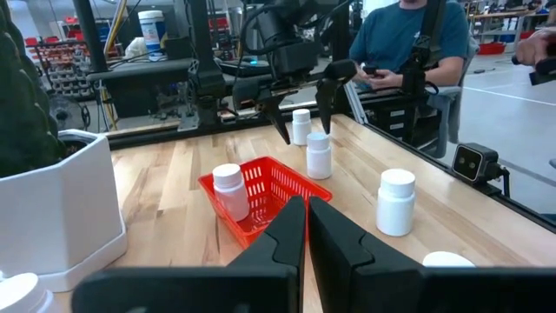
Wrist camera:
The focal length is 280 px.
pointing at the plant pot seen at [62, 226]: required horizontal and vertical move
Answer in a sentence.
To line the gripper up with the plant pot seen at [62, 226], it should move 0.228 meters left and 0.103 meters down.
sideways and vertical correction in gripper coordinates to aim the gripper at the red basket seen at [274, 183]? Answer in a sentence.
The sideways and vertical offset from the gripper's axis to the red basket seen at [274, 183] is 0.019 meters left and 0.118 meters down.
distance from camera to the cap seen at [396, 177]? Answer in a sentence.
From the lens, the cap seen at [396, 177] is about 0.322 meters away.
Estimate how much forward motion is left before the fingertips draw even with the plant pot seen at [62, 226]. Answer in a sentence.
Depth-wise, along the approach, the plant pot seen at [62, 226] lies in front of the fingers by 0.141 meters.
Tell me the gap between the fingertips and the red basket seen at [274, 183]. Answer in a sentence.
Measured from the fingertips, the red basket seen at [274, 183] is 0.304 meters away.
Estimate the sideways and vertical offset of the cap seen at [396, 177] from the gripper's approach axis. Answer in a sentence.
The alignment correction needed for the cap seen at [396, 177] in the tool frame is 0.122 meters right and 0.075 meters down.
